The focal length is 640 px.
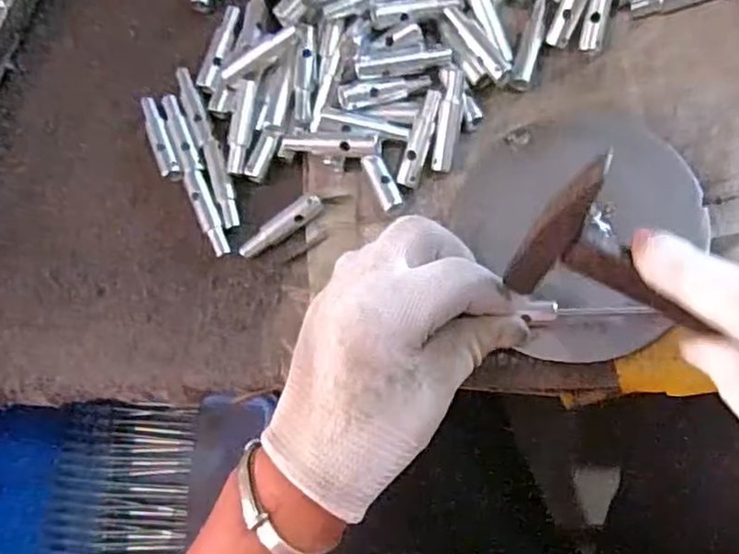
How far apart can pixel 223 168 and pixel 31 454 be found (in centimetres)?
41.7

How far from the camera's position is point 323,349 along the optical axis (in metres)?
0.268

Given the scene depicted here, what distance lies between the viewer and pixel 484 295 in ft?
0.922

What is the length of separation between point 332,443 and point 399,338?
51mm

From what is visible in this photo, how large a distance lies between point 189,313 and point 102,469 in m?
0.184

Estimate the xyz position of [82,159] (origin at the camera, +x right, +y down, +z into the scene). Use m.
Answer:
(-0.243, -0.096, 0.625)

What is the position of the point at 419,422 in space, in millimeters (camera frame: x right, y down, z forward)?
(23, 64, 271)

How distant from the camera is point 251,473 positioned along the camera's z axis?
28.6 centimetres

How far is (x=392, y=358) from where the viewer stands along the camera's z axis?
0.857 feet

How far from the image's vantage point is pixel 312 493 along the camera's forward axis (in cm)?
26.5

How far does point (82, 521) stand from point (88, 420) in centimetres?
10.2

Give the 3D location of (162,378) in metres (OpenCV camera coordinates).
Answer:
(-0.220, 0.116, 0.736)

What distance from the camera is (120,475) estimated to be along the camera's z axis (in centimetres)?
70.1

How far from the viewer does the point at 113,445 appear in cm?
69.8

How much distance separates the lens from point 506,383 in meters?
0.317

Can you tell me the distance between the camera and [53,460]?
65.7 cm
